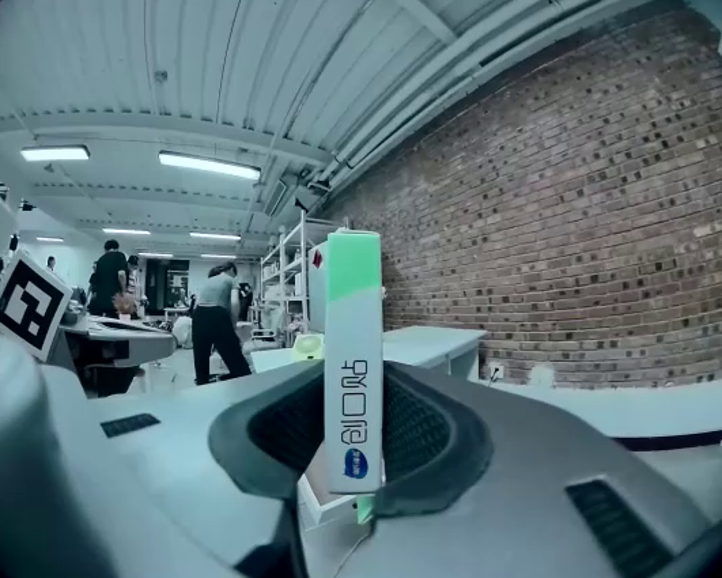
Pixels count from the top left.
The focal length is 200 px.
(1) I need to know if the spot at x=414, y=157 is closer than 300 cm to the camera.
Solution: yes
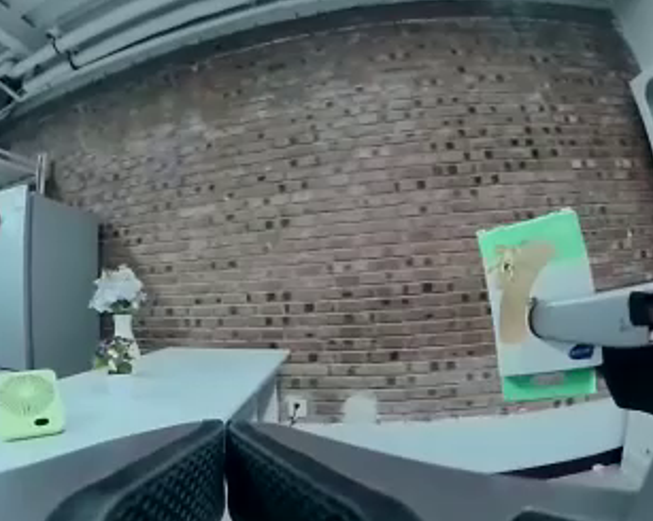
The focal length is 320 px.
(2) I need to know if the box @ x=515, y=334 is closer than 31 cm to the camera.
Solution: yes
